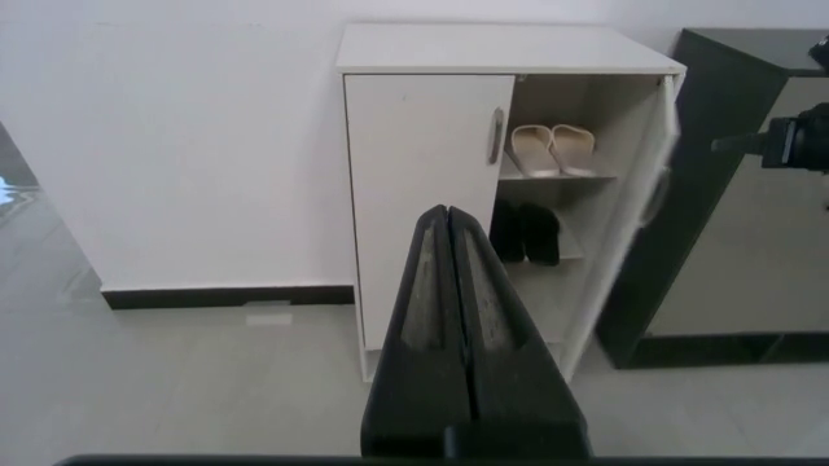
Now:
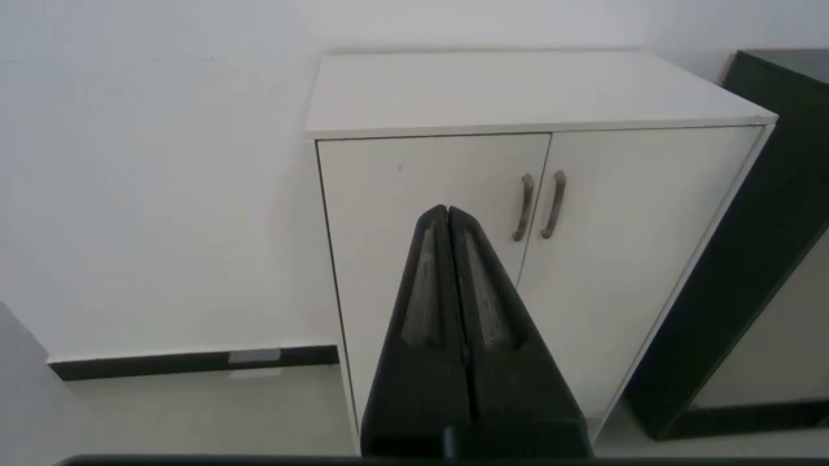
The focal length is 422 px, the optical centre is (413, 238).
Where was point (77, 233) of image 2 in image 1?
[139, 171]
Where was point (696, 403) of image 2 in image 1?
[650, 331]
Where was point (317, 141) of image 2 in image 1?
[345, 75]
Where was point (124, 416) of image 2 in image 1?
[165, 337]
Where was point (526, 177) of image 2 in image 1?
[498, 111]
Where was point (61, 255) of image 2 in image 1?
[124, 191]
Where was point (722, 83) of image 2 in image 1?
[671, 57]
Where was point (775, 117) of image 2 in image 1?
[684, 68]
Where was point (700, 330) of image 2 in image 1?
[652, 265]
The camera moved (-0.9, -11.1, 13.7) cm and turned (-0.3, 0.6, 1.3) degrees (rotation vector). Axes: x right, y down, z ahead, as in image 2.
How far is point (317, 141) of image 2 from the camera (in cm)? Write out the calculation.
In image 1: (345, 75)
Lens distortion: small
With the camera's turn undone = (345, 75) rotated by (0.3, -0.6, -1.3) degrees = (337, 74)
Parallax in y = 74 - 141 = -67 px
Pixels from centre = 74 - 238 = -164 px
Depth = (focal length × move down - pixels from centre × move ahead) / parallax = (422 × (-11.1) - (-164) × 13.7) / (-67) = (-4684.2 - (-2246.8)) / (-67) = -2437.4 / (-67) = 36.4 cm
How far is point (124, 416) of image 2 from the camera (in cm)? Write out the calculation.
In image 1: (165, 337)
Lens distortion: small
With the camera's turn undone = (165, 337) rotated by (0.3, -0.6, -1.3) degrees = (162, 341)
Parallax in y = 341 - 416 = -75 px
Pixels from centre = 341 - 238 = 103 px
Depth = (focal length × move down - pixels from centre × move ahead) / parallax = (422 × (-11.1) - 103 × 13.7) / (-75) = (-4684.2 - 1411.1) / (-75) = -6095.3 / (-75) = 81.3 cm
